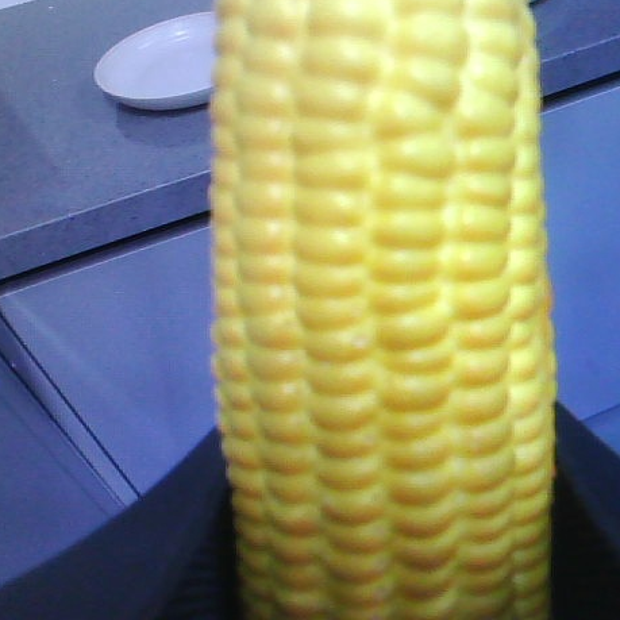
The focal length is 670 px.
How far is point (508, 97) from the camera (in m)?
0.080
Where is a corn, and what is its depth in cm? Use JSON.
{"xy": [385, 362], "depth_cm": 7.7}
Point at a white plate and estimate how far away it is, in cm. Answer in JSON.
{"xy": [157, 69], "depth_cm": 77.3}
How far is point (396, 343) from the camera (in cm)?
7.7
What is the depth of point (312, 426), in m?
0.080
